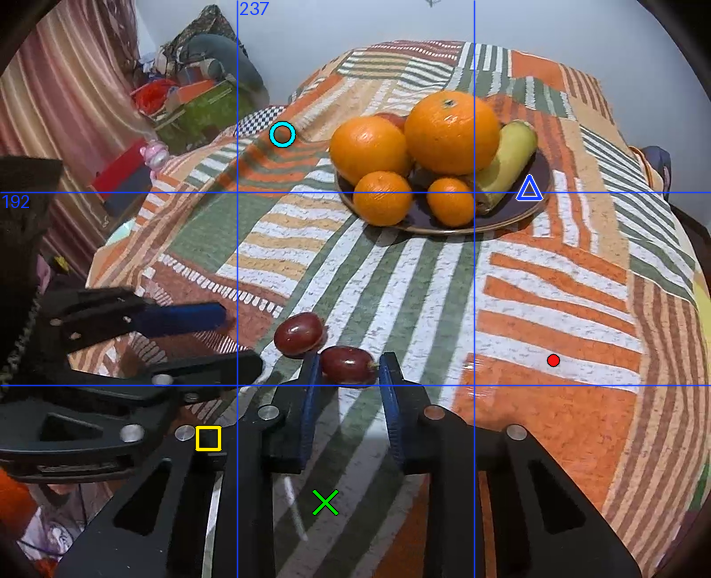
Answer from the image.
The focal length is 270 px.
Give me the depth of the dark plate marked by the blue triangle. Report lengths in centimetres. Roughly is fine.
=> 16 cm
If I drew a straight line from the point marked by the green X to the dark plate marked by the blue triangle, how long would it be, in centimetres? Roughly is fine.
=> 23 cm
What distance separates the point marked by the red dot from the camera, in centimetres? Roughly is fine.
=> 11 cm
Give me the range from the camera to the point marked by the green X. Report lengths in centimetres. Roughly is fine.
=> 9 cm
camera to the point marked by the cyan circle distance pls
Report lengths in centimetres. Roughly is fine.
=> 30 cm
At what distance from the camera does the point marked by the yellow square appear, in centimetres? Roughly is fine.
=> 7 cm
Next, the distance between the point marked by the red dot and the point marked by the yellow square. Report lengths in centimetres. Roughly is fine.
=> 15 cm
